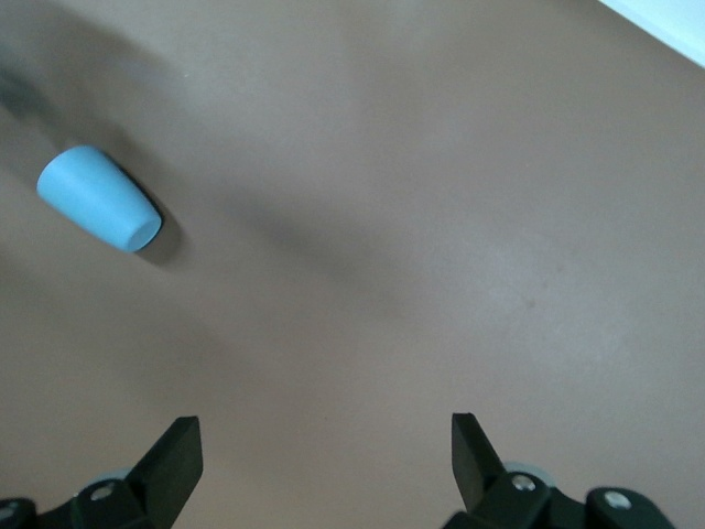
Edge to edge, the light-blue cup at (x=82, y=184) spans 72 mm.
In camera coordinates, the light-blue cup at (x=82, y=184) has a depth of 432 mm.
